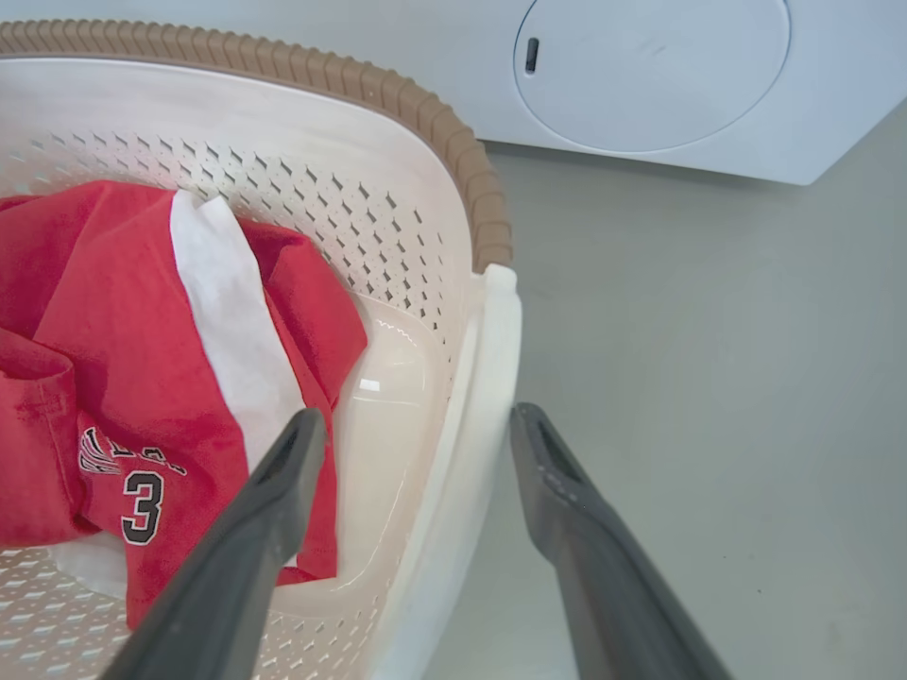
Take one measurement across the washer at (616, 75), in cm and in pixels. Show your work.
Actual size ≈ 10.6 cm
Edge pixels: (516, 75), (777, 75)
Size in the image = 777 - 516 = 261 px
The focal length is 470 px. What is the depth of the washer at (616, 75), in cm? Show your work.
Distance = focal length · actual size / size in the image = 470 · 10.6 / 261 = 19.1 cm
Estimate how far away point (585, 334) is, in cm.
26.6
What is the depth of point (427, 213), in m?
0.16
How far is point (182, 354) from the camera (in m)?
0.20
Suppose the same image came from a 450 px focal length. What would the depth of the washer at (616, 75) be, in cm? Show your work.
Distance = focal length · actual size / size in the image = 450 · 10.6 / 261 = 18.3 cm
